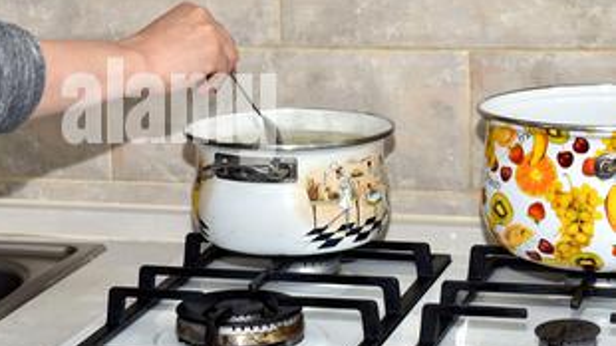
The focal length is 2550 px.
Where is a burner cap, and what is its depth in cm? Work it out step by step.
Position in the image: (241, 321)
Endpoints: (177, 321), (303, 321)
Apparent size = 303 - 177 = 126 px
Real size ≈ 10.8 cm
Depth = focal length * real size / apparent size = 2550 * 10.8 / 126 = 218.6 cm
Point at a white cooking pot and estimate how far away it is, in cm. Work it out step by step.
Position in the image: (291, 181)
Endpoints: (193, 187), (386, 177)
Apparent size = sqrt((386 - 193)^2 + (187 - 177)^2) = 193 px
Real size ≈ 17.6 cm
Depth = focal length * real size / apparent size = 2550 * 17.6 / 193 = 232.5 cm
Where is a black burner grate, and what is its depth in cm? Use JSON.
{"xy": [273, 273], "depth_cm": 234.2}
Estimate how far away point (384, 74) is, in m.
2.52
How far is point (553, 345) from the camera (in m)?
2.11
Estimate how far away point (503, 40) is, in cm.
247.6
